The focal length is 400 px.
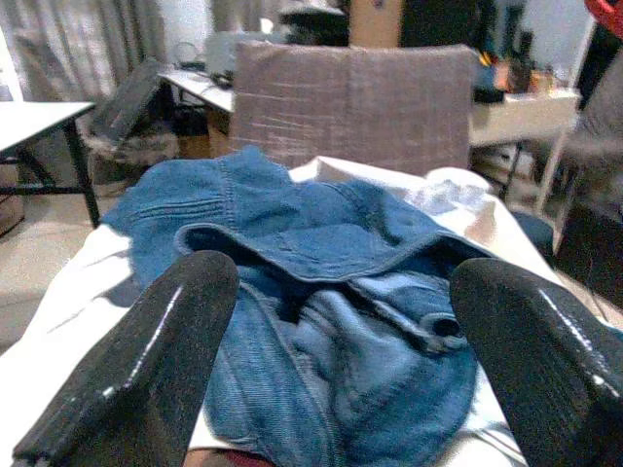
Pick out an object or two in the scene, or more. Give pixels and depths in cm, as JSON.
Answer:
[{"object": "blue jeans", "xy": [321, 291], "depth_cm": 25.1}]

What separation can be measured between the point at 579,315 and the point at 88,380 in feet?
0.261

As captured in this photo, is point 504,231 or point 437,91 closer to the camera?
point 504,231

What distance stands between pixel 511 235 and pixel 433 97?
28.1 centimetres

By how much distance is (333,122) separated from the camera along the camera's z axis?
599mm

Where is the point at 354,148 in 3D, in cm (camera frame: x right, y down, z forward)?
(6.0, -12.5, 60.0)

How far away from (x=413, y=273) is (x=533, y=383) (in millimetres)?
178

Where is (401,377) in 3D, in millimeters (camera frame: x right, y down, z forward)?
(41, 69, 188)

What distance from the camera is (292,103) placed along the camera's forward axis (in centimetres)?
59.9

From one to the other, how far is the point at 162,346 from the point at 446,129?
58.6cm

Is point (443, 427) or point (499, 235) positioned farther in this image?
point (499, 235)

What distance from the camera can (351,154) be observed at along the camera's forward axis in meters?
0.601

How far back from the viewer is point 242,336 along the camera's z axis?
203 mm

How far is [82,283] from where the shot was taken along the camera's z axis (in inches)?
11.08

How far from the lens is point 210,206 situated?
0.334 meters

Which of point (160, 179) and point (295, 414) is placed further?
point (160, 179)

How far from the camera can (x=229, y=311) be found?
0.099 metres

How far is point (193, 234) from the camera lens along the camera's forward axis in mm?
245
